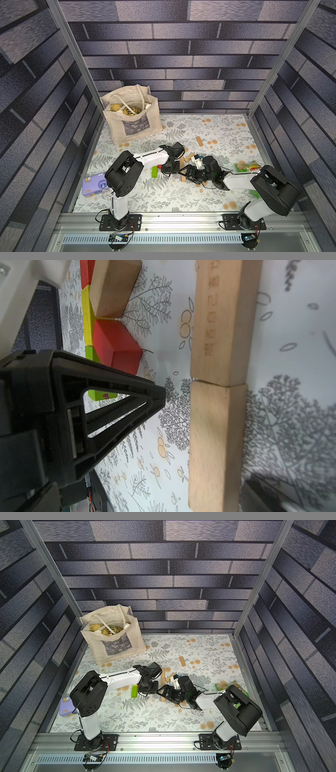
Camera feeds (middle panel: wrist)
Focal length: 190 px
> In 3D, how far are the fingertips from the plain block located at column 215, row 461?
1.4 inches
